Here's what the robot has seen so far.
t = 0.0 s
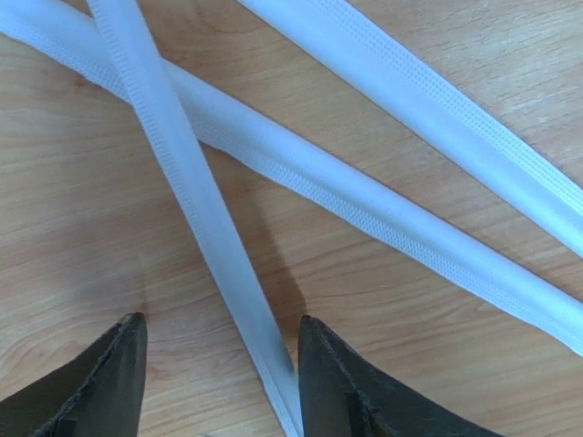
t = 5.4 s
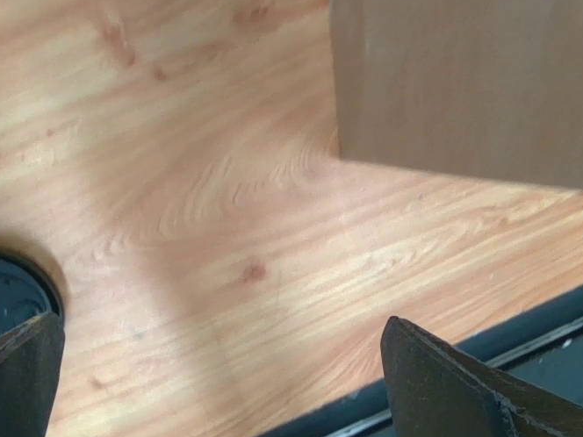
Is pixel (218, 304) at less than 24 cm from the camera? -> no
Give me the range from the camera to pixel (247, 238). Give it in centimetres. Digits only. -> 38.4
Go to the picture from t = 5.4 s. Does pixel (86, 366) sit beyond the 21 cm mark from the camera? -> yes
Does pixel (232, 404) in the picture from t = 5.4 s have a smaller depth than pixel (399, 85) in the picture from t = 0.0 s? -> no
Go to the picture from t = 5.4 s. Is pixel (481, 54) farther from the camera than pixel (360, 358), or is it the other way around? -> pixel (360, 358)
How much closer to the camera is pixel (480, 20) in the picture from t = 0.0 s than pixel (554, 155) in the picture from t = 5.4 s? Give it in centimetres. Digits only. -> 7.3
